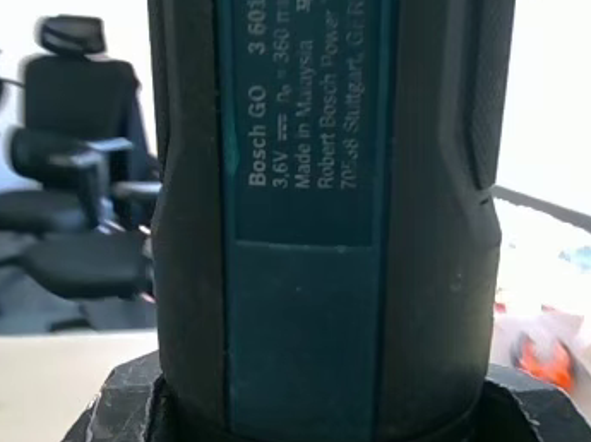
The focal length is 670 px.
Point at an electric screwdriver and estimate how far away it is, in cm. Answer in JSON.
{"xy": [331, 26], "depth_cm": 5.7}
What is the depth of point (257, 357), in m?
0.067
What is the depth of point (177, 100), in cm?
6.3
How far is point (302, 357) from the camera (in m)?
0.066
